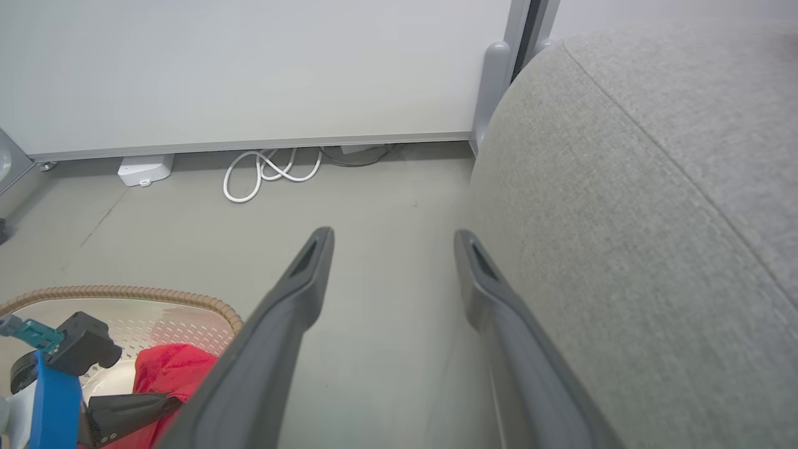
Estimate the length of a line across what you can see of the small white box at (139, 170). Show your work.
True size ≈ 10.1 cm
Edge pixels: (117, 172), (170, 169)
Apparent size = √((170 − 117)² + (172 − 169)²) = 53 px
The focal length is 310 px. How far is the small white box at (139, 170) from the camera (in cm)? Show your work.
Depth = focal length × true size / apparent size = 310 × 10.1 / 53 = 59.1 cm
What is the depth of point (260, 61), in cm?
47.0
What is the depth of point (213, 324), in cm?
29.5
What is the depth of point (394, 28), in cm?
44.5
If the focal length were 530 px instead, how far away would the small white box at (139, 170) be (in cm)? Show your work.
Depth = focal length × true size / apparent size = 530 × 10.1 / 53 = 101.0 cm
